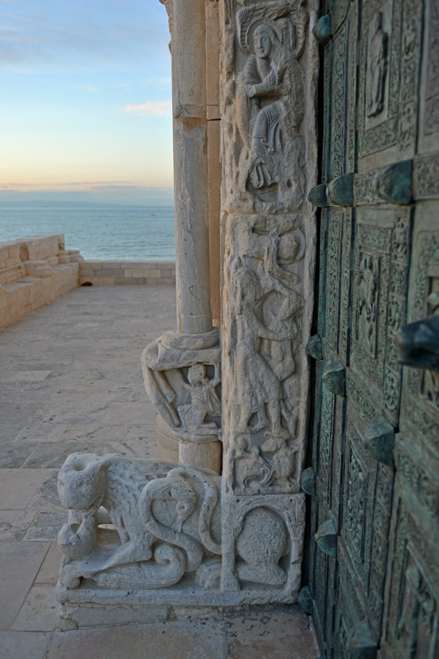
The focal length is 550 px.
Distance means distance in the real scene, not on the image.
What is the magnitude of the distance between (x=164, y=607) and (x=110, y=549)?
1.16ft

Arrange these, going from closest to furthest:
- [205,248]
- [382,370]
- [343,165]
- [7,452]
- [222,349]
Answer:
[382,370] → [343,165] → [222,349] → [205,248] → [7,452]

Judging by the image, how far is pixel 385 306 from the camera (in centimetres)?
143

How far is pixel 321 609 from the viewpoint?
7.27 feet

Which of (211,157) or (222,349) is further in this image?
(211,157)

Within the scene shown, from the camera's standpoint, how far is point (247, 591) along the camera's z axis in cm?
243

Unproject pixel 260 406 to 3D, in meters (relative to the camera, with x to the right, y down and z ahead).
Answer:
(0.17, 0.31, 2.23)

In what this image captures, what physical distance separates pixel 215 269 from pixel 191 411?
82 centimetres

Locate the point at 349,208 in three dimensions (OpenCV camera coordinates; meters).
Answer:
(0.40, -0.37, 1.70)

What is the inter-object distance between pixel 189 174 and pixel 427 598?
2.25 m

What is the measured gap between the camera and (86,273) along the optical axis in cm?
1250

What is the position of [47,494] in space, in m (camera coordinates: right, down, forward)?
(-1.16, 1.11, 3.71)

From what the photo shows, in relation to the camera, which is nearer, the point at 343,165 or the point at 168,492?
the point at 343,165

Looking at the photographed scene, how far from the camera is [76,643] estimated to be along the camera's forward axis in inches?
91.4

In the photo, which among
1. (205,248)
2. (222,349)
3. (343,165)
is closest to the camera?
(343,165)

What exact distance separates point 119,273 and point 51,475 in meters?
8.77

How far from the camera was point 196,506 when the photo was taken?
95.0 inches

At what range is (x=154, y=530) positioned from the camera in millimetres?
2396

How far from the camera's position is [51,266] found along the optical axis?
11523mm

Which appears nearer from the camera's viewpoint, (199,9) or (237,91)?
(237,91)

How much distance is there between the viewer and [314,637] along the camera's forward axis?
231 cm

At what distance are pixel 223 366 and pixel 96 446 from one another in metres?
2.50

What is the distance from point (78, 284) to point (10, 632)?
10.5 m
